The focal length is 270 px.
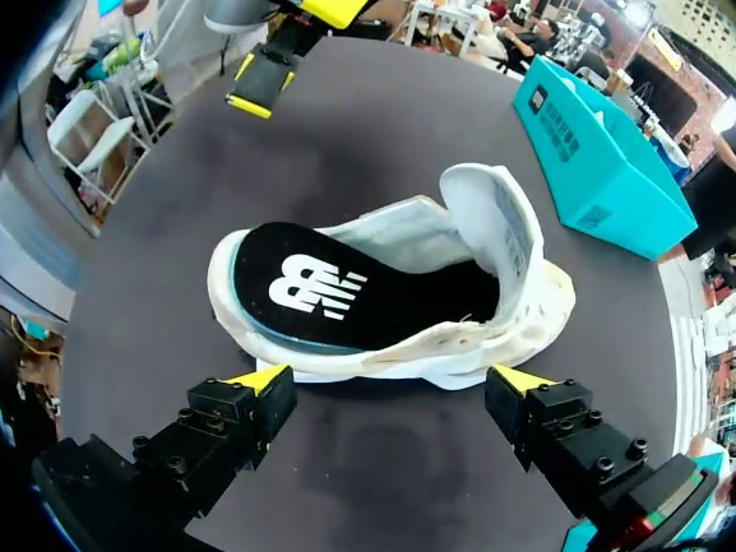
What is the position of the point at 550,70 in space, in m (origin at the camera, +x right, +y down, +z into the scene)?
(0.316, -0.371, 0.288)

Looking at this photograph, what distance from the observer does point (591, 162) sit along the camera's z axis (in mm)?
233

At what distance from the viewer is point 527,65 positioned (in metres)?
1.74

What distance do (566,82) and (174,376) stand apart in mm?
726

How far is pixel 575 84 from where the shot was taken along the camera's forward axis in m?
0.34

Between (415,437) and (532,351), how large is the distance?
116 millimetres

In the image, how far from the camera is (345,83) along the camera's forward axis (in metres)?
0.39

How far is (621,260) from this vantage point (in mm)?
292

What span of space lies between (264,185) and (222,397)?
0.854 ft

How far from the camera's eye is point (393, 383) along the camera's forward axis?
20.6 centimetres

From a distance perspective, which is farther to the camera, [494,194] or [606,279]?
[606,279]

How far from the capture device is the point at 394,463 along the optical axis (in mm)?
177

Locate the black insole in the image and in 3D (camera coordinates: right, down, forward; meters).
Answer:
(329, 295), at (-0.020, 0.010, 0.140)

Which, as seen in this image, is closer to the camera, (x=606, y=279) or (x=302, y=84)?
(x=606, y=279)

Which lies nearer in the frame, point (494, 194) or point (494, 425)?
point (494, 194)

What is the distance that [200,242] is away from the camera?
24.0cm

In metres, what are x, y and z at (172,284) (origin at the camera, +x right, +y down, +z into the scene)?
(-0.197, 0.010, 0.218)

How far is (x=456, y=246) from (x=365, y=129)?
0.856 ft
